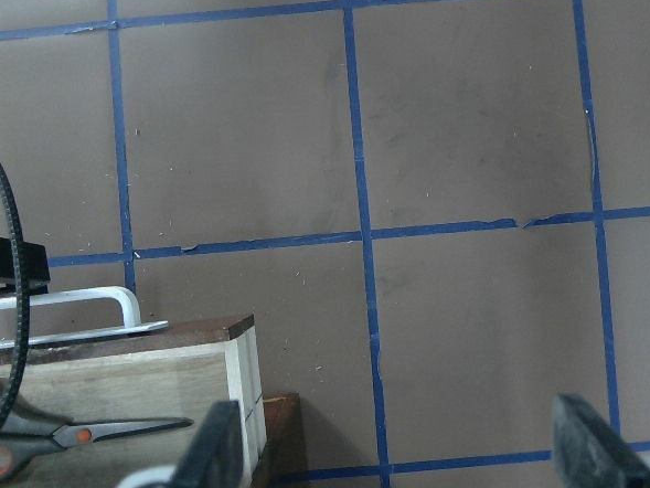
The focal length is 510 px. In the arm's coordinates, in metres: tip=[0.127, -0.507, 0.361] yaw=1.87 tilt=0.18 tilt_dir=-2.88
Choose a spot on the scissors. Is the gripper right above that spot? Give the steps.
Scissors: at (33, 433)
Spot straight below the gripper: (369, 308)
Offset right in the picture ≈ -0.246 m
Offset up in the picture ≈ -0.073 m
Picture right, in the arm's axes = (cos(yaw), sin(yaw)) = (cos(1.87), sin(1.87)) = (-0.295, 0.956)
Picture up, in the arm's axes = (-sin(yaw), cos(yaw)) = (-0.956, -0.295)
Move = offset right · picture right + offset up · picture up = -0.246 · (-0.295, 0.956) + (-0.073) · (-0.956, -0.295) = (0.142, -0.214) m
Goal = tip + move = (0.127, -0.507) + (0.142, -0.214) = (0.269, -0.721) m
Length of the move = √(0.142² + (-0.214)²) = 0.257 m
Lined up (within 0.02 m)? 0.257 ≥ 0.02, so no
